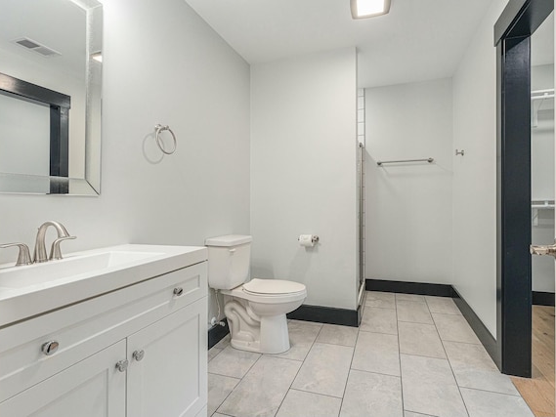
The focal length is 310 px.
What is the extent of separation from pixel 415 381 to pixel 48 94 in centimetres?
230

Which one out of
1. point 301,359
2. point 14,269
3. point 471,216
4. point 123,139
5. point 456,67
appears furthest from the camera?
point 456,67

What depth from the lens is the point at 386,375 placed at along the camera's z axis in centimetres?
180

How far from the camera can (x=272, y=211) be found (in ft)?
9.33

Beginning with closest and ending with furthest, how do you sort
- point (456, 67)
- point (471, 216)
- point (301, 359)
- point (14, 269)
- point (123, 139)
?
point (14, 269) → point (123, 139) → point (301, 359) → point (471, 216) → point (456, 67)

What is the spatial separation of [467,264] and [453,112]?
159cm

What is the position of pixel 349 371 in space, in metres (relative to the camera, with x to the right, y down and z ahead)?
(0.43, 0.99, 1.85)

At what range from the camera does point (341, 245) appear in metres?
2.62

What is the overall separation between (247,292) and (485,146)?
1.93m

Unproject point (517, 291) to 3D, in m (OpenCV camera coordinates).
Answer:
(1.38, 0.48, 1.73)

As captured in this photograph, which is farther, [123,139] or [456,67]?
[456,67]

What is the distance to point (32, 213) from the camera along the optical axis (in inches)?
46.4

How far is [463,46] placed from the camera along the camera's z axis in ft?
8.39

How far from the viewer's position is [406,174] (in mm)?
3421

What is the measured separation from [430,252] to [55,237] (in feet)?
11.0

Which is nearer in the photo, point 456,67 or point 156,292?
point 156,292

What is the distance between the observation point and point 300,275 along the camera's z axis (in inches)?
108

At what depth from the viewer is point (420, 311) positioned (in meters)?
2.89

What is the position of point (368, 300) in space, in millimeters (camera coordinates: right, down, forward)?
(967, 975, 3231)

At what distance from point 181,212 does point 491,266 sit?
6.76ft

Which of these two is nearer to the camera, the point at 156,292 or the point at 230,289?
the point at 156,292

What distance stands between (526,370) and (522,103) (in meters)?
1.54

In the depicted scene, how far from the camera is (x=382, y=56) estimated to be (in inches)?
109
